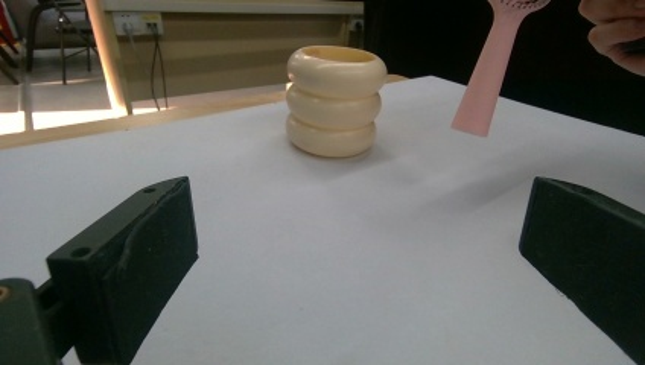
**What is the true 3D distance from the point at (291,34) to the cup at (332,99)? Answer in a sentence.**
In the real scene, the point at (291,34) and the cup at (332,99) are separated by 59.7 inches, point to point.

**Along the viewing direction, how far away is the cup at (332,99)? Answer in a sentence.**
In camera coordinates, the cup at (332,99) has a depth of 12.7 inches.

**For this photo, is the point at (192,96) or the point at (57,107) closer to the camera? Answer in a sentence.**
For the point at (192,96) versus the point at (57,107), closer to the camera is the point at (192,96).

